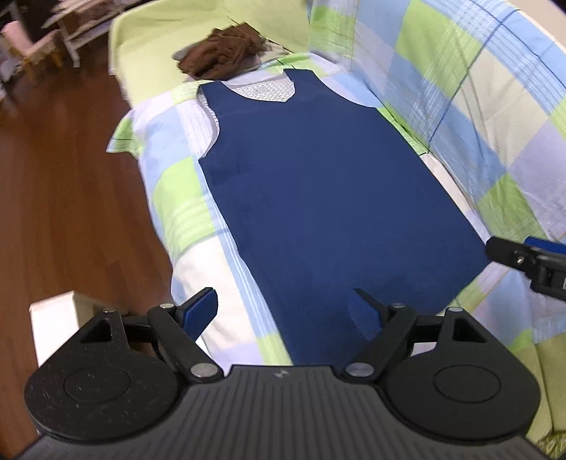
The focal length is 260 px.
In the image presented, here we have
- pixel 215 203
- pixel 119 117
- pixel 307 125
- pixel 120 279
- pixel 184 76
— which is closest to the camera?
pixel 215 203

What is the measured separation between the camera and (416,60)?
15.86 inches

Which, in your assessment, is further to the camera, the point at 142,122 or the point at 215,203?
the point at 142,122

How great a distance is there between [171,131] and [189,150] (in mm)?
79

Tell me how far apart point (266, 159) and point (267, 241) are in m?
0.158

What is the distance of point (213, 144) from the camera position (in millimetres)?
454

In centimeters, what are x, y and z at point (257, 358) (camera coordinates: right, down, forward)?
(-3.8, 17.5, 34.0)

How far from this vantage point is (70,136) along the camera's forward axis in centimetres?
109.1

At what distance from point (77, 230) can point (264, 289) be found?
3.310 feet

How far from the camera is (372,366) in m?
0.061

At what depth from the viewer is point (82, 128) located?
1.112 metres

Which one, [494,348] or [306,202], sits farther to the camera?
[306,202]

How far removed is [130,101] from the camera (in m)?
0.680

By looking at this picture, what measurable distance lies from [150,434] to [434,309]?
1.512 ft

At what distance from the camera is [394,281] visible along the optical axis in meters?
0.399

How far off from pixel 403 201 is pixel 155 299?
805 millimetres

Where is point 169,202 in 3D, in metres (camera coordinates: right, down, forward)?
(-0.200, -0.053, 0.427)

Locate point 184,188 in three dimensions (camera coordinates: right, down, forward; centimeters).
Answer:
(-17.1, -7.6, 42.4)

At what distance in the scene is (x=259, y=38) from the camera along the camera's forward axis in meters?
0.649

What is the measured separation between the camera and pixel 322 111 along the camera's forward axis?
21.22 inches

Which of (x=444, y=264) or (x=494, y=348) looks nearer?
(x=494, y=348)

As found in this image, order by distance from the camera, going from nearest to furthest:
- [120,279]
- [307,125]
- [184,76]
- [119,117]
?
[307,125]
[184,76]
[120,279]
[119,117]

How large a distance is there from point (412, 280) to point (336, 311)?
0.148 m
